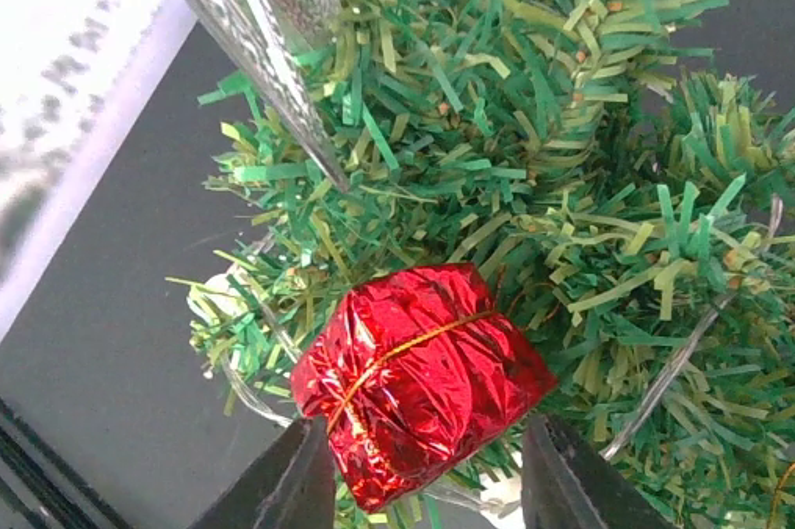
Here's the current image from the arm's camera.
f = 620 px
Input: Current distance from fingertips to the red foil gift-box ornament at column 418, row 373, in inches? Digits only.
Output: 0.5
